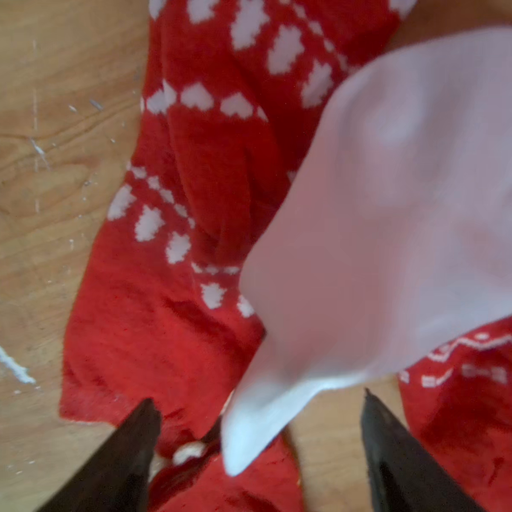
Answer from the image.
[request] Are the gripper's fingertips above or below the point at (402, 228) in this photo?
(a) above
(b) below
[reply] (b) below
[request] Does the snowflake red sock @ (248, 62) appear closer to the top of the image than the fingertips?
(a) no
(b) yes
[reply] (b) yes
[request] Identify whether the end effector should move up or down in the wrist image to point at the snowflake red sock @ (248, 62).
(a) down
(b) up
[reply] (b) up
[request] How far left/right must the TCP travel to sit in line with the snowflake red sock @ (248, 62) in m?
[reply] left by 0.005 m
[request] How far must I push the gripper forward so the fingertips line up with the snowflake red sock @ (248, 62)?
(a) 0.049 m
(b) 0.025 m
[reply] (a) 0.049 m
